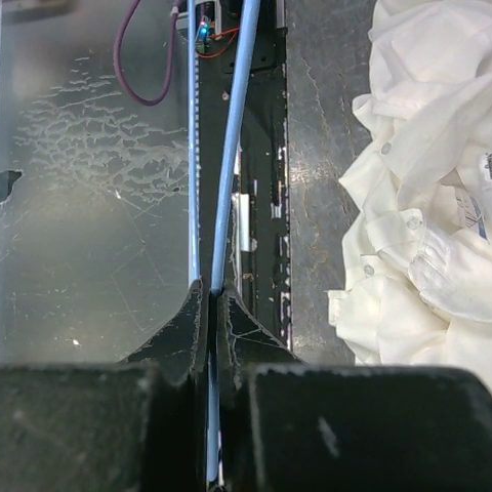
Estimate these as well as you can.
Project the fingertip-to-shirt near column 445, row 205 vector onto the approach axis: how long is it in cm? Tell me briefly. 17.0 cm ahead.
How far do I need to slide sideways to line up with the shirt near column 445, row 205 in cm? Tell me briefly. About 20.4 cm to the right, I think.
